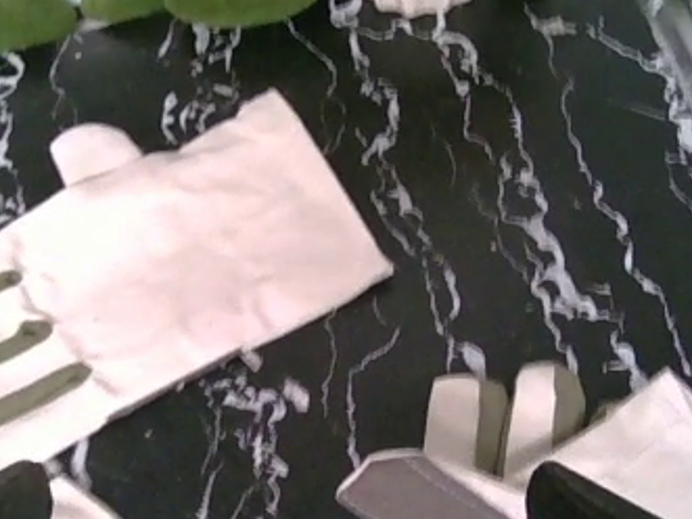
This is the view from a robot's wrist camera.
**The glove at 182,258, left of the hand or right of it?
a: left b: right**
a

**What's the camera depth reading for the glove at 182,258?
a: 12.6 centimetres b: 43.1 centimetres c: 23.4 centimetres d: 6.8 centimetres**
b

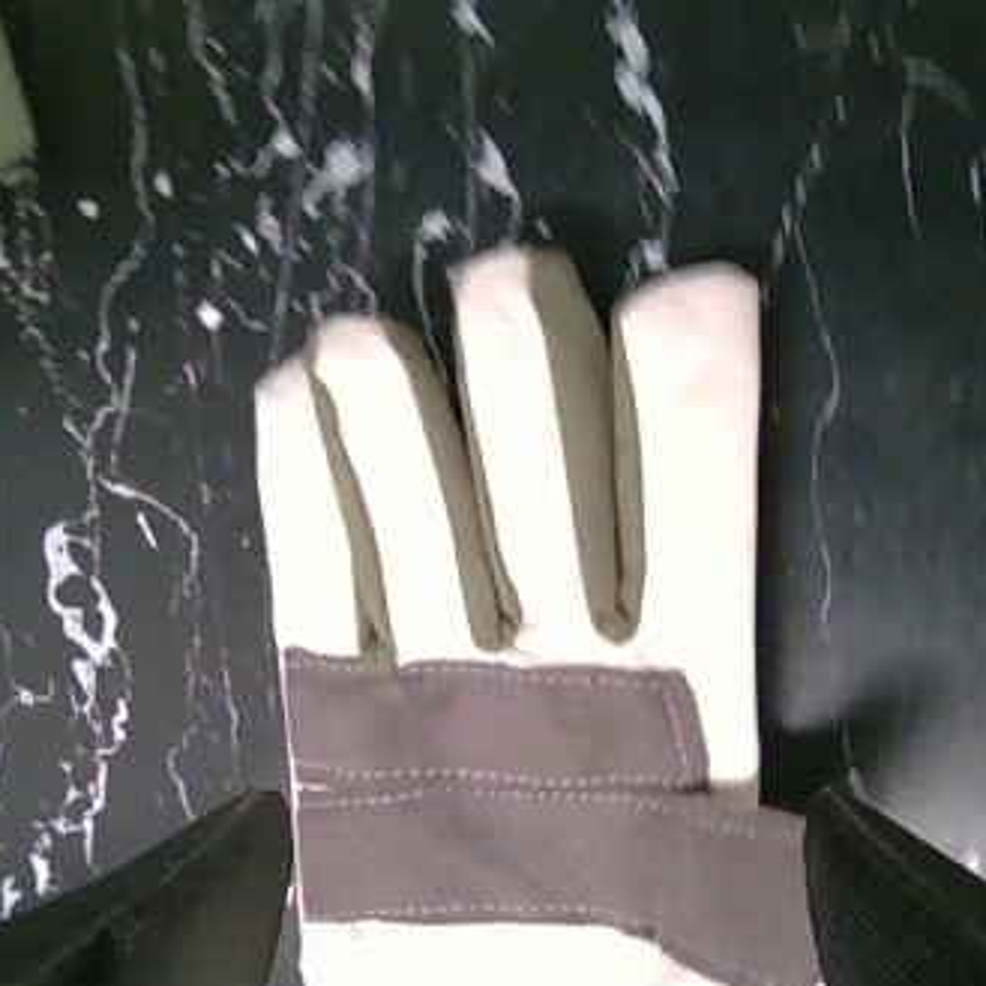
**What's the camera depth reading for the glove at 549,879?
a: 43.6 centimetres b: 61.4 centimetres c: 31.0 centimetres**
c

